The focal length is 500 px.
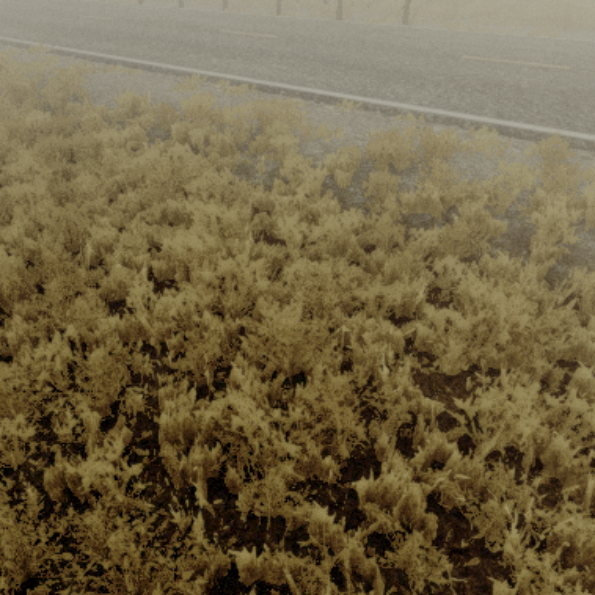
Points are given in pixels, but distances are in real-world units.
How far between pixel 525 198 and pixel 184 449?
5.68 m

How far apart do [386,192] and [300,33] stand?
9.66 m

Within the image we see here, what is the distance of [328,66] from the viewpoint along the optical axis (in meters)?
11.6

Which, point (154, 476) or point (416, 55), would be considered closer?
point (154, 476)

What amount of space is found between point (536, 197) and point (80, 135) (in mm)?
6900

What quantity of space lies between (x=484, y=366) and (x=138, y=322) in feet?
10.6

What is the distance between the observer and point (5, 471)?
3806 mm

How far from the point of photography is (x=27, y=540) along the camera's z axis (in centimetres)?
300

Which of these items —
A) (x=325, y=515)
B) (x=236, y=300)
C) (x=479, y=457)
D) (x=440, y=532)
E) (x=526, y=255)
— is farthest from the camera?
(x=526, y=255)

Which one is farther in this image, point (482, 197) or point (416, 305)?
point (482, 197)

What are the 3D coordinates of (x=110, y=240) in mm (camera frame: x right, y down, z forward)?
(-2301, -697, 5862)

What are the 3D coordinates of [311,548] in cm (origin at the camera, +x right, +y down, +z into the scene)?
(6, 167, 358)

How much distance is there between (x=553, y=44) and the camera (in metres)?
13.1

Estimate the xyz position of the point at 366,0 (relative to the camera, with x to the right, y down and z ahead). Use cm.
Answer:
(262, -1157, 1917)

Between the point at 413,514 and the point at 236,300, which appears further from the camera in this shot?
the point at 236,300

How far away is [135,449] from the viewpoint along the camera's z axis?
4000 millimetres

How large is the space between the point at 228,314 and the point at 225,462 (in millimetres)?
1476

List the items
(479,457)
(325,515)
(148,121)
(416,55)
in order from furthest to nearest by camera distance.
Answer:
(416,55), (148,121), (479,457), (325,515)

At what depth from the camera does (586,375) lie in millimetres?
4559

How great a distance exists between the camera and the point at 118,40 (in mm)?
14391

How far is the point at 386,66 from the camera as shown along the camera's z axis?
11498 mm

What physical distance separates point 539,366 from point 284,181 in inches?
173

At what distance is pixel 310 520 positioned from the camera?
3.52 metres
